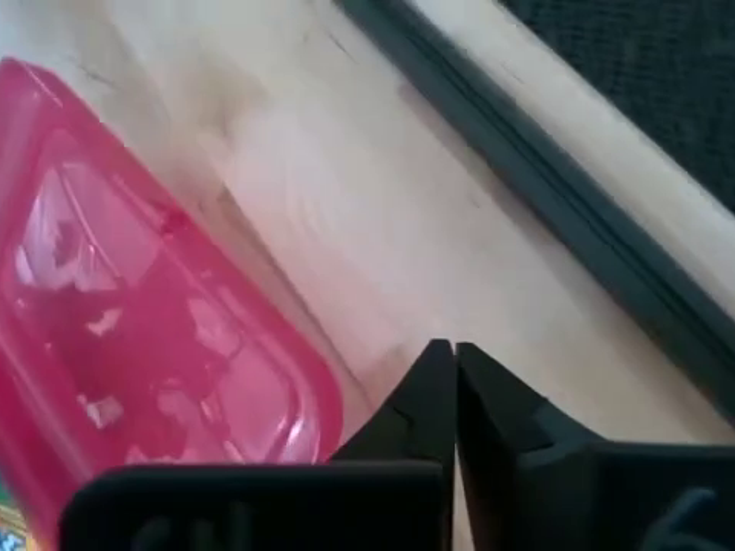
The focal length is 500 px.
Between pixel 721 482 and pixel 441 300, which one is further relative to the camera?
pixel 441 300

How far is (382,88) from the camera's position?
0.221 m

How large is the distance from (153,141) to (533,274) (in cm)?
20.8

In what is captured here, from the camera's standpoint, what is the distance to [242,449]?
0.636 ft

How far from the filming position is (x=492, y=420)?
70mm

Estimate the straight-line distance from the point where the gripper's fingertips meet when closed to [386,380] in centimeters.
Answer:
9.6

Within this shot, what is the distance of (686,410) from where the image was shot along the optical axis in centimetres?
15.8

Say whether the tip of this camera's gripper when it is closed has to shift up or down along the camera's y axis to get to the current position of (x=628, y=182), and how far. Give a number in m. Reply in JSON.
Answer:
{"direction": "up", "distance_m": 0.051}

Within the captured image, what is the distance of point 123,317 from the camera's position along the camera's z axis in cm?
21.9

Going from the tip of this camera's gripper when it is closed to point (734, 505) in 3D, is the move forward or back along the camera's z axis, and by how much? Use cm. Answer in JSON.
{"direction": "back", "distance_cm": 7.4}

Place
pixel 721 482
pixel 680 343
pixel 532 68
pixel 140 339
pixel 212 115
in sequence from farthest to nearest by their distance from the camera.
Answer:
pixel 212 115, pixel 140 339, pixel 532 68, pixel 680 343, pixel 721 482

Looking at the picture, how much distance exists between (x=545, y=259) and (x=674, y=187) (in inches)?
1.93

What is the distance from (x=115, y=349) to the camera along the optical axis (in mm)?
221

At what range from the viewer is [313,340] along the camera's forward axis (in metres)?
0.216

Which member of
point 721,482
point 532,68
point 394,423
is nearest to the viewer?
point 721,482

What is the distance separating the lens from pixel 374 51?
0.225 meters

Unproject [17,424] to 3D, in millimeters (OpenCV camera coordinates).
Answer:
(-151, 65, 223)

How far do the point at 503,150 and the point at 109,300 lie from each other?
0.177 m

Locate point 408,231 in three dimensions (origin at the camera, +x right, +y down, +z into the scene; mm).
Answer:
(17, -18, 206)

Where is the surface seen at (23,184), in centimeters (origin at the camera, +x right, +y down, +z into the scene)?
(-15.9, -4.2, 24.0)

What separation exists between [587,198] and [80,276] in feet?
0.705

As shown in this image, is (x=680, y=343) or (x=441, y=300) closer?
(x=680, y=343)

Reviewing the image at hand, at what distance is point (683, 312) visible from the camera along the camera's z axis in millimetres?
155

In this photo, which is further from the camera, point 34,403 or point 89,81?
point 89,81

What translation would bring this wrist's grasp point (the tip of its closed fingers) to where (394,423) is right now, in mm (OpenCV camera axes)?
(-14, 1, -40)

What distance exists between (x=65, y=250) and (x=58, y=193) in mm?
27

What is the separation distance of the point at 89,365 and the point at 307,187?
0.407 ft
